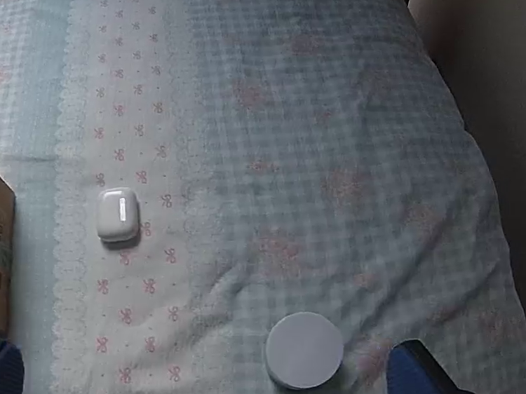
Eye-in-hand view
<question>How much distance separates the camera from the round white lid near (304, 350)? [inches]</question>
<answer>From the viewpoint of this photo, the round white lid near (304, 350) is 14.1 in away.</answer>
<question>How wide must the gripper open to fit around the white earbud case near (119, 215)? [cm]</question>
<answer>For the white earbud case near (119, 215), the width is 4.5 cm.</answer>
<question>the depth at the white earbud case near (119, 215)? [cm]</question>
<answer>From where the picture was taken, the white earbud case near (119, 215) is about 44.1 cm away.</answer>
